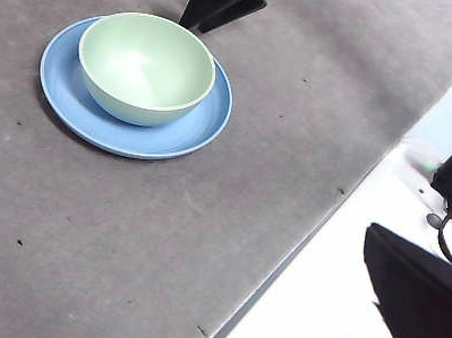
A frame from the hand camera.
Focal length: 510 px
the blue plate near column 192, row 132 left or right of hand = right
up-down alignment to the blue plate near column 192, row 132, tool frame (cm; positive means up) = -12.6
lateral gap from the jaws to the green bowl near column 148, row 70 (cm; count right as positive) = -3.1
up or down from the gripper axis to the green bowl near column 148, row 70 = down
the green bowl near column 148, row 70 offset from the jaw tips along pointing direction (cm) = 43.6
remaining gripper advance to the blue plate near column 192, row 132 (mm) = 376
